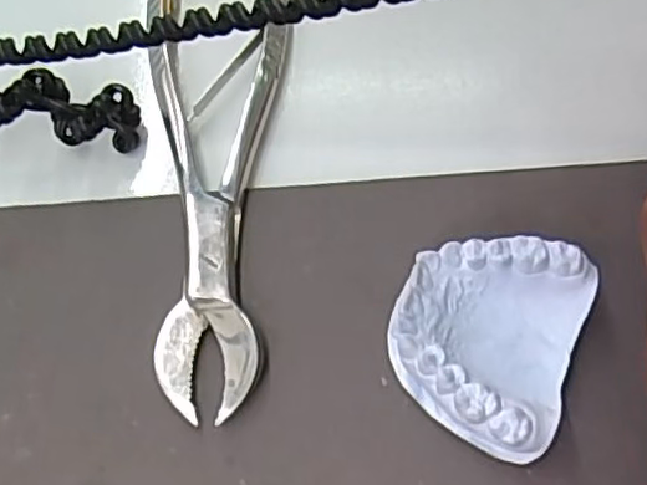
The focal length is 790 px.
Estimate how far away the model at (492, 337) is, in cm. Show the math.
Endpoints: (559, 240), (496, 459)
True span ≈ 6.7 cm
Apparent span = √((559 - 496)² + (459 - 240)²) = 228 px
Distance = focal length × true span / apparent span = 790 × 6.7 / 228 = 23.2 cm
